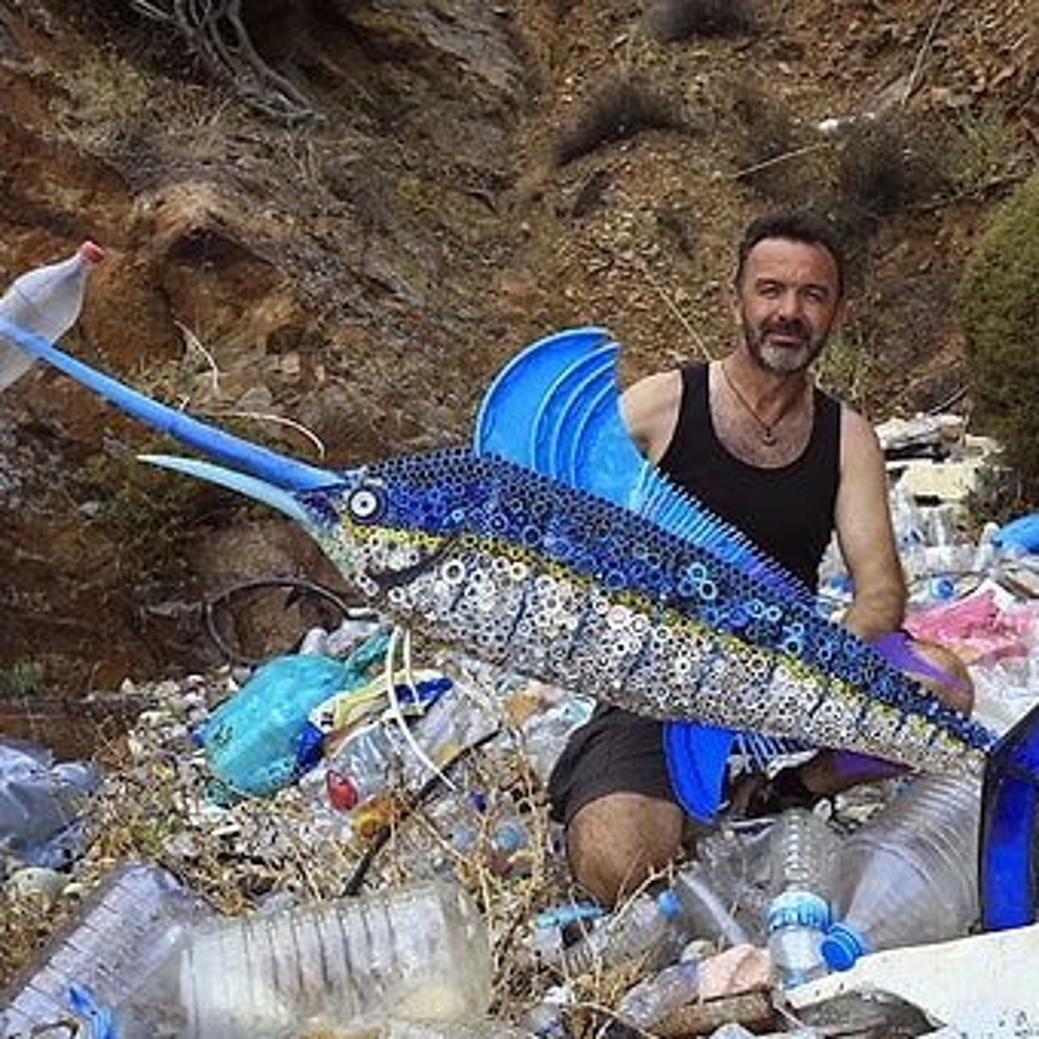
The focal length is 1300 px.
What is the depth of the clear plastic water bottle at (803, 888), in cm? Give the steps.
Edges: (800, 809), (798, 986)
True size ≈ 38.6 cm
Size in pixels = √((800 − 798)² + (986 − 809)²) = 177 px
Distance from the camera = focal length × true size ÷ size in pixels = 1300 × 38.6 ÷ 177 = 283.5 cm
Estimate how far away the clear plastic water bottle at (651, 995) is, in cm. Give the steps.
Edges: (614, 1017), (699, 962)
True size ≈ 19.7 cm
Size in pixels = √((699 − 614)² + (1017 − 962)²) = 101 px
Distance from the camera = focal length × true size ÷ size in pixels = 1300 × 19.7 ÷ 101 = 253.6 cm
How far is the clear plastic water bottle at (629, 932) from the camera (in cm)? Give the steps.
Edges: (562, 965), (680, 907)
True size ≈ 27.9 cm
Size in pixels = √((680 − 562)² + (965 − 907)²) = 131 px
Distance from the camera = focal length × true size ÷ size in pixels = 1300 × 27.9 ÷ 131 = 276.9 cm
